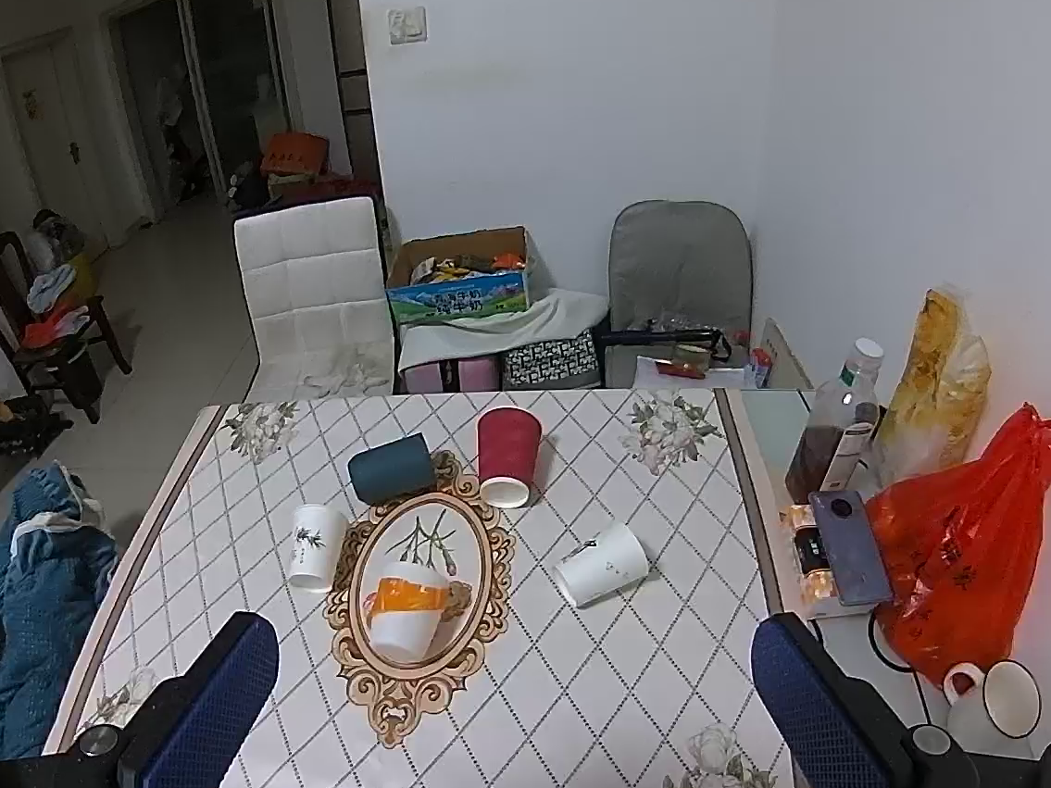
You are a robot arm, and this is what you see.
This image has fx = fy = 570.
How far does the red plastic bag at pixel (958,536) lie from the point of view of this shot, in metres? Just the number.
0.452
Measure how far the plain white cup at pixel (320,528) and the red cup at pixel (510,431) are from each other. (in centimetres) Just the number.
26.0
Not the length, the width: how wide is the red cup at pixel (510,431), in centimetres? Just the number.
7.2
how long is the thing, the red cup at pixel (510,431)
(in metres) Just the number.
0.129
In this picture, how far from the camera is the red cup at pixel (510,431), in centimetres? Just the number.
71.3
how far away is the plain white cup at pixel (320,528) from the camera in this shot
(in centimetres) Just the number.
62.5
